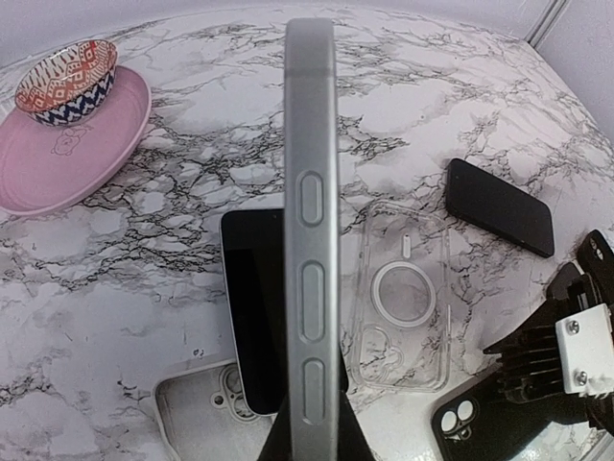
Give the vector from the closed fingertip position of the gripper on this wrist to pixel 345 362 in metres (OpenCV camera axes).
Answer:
(0.022, 0.036, 0.126)

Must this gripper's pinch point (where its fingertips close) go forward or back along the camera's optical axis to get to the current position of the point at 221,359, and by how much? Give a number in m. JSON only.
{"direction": "forward", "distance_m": 0.113}

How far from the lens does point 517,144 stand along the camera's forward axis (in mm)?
365

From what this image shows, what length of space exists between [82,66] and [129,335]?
0.302m

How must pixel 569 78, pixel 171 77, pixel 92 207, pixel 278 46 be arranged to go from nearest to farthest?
pixel 92 207
pixel 171 77
pixel 278 46
pixel 569 78

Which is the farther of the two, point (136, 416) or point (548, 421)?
point (548, 421)

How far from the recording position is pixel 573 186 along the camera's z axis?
1.166 ft

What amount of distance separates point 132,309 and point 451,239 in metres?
0.273

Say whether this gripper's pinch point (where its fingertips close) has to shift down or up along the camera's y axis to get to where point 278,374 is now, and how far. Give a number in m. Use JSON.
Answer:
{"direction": "down", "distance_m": 0.033}

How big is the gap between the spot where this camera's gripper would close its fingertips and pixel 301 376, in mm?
43

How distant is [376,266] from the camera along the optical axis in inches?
10.02

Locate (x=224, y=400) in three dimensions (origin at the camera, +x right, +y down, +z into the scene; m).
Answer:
(-0.060, 0.109, 0.192)

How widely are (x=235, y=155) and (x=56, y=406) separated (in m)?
0.261

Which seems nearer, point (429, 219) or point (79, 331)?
point (79, 331)

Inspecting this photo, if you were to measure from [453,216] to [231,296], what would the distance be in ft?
0.698

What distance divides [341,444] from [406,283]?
20.1 centimetres

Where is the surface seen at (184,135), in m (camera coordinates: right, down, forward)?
(-0.123, -0.097, 0.284)

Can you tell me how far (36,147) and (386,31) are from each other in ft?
1.659

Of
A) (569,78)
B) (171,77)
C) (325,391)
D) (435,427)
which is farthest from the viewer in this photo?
(569,78)

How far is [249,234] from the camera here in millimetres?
232

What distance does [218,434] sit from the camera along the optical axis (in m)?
0.181

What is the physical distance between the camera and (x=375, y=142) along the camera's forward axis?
0.315 meters

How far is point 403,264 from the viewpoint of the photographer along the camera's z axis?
0.259m

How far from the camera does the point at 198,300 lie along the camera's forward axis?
8.71 inches

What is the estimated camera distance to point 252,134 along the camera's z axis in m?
0.295

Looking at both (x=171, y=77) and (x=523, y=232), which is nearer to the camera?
(x=523, y=232)

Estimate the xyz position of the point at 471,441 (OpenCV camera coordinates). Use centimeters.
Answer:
(12.4, 15.9, 19.8)
